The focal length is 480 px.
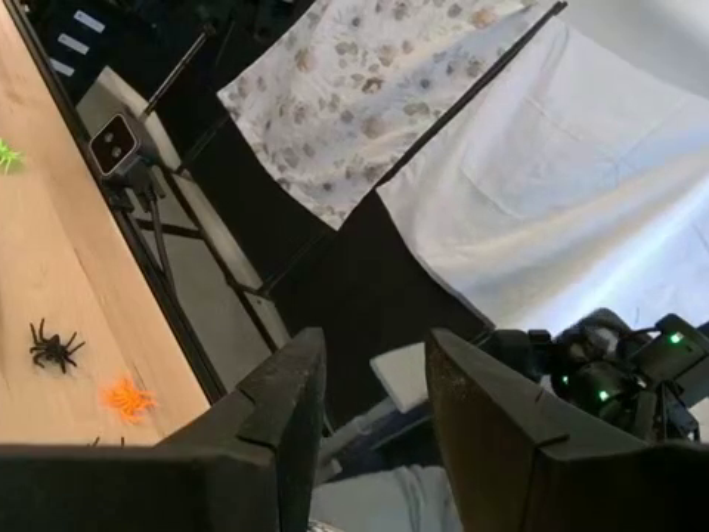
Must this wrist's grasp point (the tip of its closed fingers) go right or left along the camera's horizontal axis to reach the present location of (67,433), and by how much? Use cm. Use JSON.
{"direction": "left", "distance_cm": 15.0}

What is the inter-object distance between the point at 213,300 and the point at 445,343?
2.136 metres

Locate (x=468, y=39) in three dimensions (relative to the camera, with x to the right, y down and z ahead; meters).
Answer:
(0.504, -1.002, 2.132)

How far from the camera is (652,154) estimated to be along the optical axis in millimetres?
1576

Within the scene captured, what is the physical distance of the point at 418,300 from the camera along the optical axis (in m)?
2.015

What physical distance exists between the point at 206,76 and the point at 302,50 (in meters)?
0.656

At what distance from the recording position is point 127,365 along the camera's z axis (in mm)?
291

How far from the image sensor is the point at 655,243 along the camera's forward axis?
5.003 ft

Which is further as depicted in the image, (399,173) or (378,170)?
(378,170)

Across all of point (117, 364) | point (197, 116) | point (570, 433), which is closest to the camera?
point (570, 433)

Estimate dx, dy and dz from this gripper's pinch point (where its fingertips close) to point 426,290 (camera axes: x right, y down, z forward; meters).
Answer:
(0.290, 0.081, 1.895)

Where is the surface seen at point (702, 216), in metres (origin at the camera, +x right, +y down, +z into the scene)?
(1.059, -0.151, 1.485)

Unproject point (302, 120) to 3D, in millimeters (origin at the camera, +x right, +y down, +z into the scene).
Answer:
(-270, -742, 2439)

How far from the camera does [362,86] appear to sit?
2.319 metres

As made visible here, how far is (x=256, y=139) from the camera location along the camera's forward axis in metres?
2.548

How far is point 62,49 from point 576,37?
167.7 centimetres

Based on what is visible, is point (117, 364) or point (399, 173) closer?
point (117, 364)

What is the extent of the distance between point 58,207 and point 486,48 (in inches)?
83.50

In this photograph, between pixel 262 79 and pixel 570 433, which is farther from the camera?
pixel 262 79

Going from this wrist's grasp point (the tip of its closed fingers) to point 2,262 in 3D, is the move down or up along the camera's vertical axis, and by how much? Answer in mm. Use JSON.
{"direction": "up", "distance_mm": 22}

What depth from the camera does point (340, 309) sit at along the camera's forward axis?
2201 mm

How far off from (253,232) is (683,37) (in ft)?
6.385

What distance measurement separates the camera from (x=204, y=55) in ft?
8.959

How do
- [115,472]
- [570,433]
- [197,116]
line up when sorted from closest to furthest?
1. [115,472]
2. [570,433]
3. [197,116]

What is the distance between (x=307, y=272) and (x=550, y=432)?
2263mm

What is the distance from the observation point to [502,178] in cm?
181.0

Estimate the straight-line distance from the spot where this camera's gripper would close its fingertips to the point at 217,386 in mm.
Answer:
264
